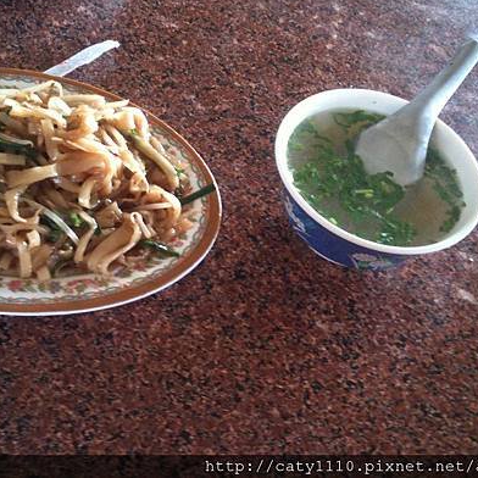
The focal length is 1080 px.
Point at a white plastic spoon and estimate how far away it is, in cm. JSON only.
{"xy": [415, 123], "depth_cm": 58.5}
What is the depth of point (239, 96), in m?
0.69
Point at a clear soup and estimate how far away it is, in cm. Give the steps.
Location: (367, 192)
Edges: (289, 140), (451, 228)
Size in the image = sqrt((451 - 289)^2 + (228 - 140)^2) = 184 px
True size: about 9.9 cm
Depth = focal length * true size / size in the image = 1080 * 9.9 / 184 = 58.1 cm
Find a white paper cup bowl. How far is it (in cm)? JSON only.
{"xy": [348, 240], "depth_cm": 54.8}
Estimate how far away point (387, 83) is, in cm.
73.7
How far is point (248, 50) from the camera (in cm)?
72.8
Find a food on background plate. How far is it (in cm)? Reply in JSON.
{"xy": [15, 179], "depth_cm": 53.8}
